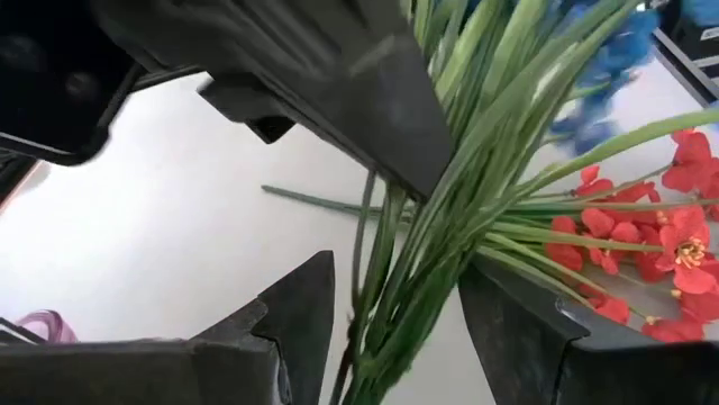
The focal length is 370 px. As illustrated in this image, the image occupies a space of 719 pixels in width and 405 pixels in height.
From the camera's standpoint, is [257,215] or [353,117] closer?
[353,117]

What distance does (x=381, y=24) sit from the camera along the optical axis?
8.4 centimetres

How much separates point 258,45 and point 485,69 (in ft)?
0.177

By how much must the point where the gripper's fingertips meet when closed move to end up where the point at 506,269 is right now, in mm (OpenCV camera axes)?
(26, -3, -18)

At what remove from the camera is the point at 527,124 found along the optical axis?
9.2 cm

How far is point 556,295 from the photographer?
0.076 meters

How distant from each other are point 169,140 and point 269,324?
0.439 metres

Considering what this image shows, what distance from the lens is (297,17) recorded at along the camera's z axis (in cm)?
7.8

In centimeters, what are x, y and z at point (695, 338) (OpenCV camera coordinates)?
(14.5, 5.8, 15.8)

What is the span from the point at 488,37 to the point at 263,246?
0.241 m

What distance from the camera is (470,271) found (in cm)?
9.6

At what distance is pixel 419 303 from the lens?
0.098 metres

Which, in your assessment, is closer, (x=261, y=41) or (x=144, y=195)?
(x=261, y=41)

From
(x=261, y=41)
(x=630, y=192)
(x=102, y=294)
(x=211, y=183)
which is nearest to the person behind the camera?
(x=261, y=41)

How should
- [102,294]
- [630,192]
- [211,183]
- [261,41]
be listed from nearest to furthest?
[261,41]
[630,192]
[102,294]
[211,183]

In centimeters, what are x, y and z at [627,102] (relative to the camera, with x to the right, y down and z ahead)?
(20.1, -7.8, 27.4)

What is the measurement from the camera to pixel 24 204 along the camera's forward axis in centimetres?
44.2

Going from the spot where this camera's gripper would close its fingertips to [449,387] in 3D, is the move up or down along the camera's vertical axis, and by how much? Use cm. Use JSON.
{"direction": "down", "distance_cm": 7.7}

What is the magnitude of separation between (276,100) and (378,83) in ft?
0.139

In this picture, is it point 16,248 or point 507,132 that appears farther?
point 16,248

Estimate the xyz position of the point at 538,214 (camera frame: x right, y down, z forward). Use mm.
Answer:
(101, 5, 209)

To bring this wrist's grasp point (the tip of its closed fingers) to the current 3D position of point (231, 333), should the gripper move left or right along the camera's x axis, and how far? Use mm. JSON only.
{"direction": "left", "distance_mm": 32}

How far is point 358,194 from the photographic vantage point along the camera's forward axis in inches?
11.63

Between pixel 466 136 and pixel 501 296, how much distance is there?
0.126ft

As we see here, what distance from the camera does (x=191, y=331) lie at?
0.851 feet

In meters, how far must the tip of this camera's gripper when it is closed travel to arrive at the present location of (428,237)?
0.019

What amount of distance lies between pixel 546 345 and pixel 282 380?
0.046 m
